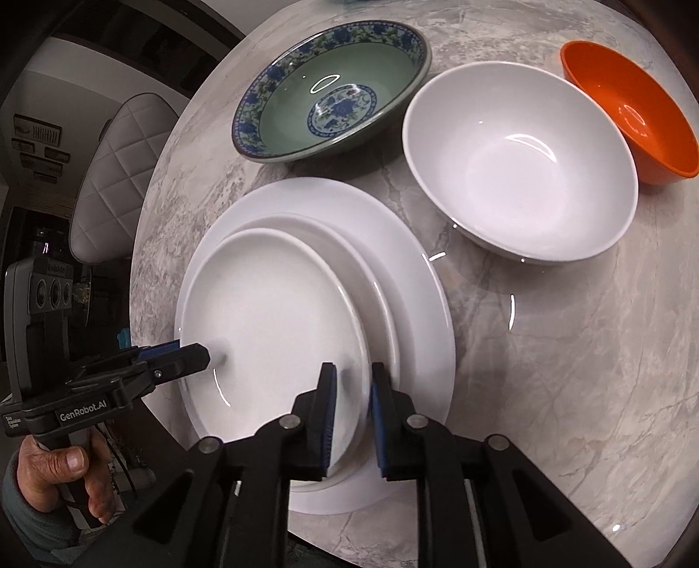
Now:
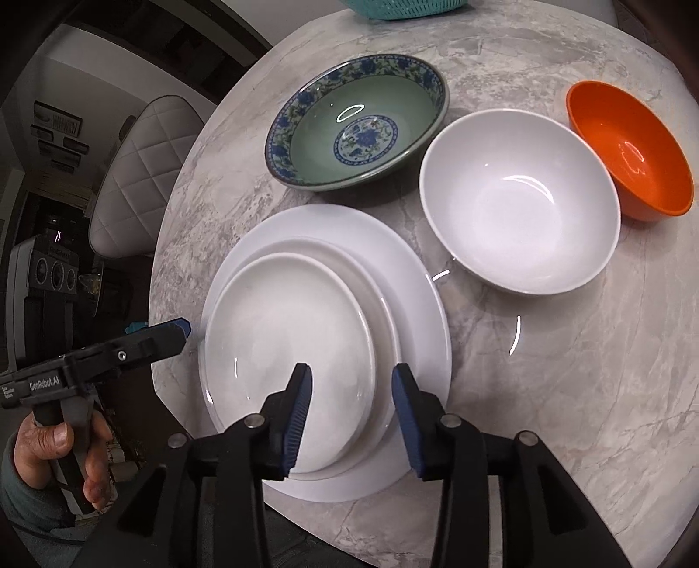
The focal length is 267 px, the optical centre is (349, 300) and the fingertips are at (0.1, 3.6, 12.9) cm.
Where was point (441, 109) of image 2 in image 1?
[422, 66]
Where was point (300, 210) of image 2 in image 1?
[273, 187]
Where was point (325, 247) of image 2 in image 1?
[301, 223]
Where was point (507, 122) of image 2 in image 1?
[500, 76]
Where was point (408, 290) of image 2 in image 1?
[401, 268]
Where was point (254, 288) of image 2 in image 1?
[224, 279]
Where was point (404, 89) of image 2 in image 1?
[382, 55]
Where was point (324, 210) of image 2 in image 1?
[299, 184]
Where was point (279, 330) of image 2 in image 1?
[255, 322]
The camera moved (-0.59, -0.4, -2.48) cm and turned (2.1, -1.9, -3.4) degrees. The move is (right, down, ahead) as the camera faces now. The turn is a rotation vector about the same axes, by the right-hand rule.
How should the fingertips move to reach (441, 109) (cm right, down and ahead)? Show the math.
Match in image 1: (422, 66)
Lens distortion: too large to triangulate
Depth by eye: about 12.5 cm
Right of the camera: about 5.6 cm
Down from the camera: about -11.7 cm
From the fingertips = (right, down, depth) - fingertips = (5.6, -11.7, 12.5) - (0.1, 3.6, 12.9) = (5.5, -15.3, -0.4) cm
Between the fingers? no
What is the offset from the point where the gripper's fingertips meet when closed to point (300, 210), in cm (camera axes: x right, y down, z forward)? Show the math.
Match in image 1: (273, 187)
Lens distortion: too large to triangulate
Depth by eye: about 19.0 cm
Right of the camera: about -3.7 cm
Down from the camera: about -6.7 cm
From the fingertips = (right, down, depth) - fingertips = (-3.7, -6.7, 19.0) - (0.1, 3.6, 12.9) = (-3.8, -10.3, 6.1) cm
Between the fingers? no
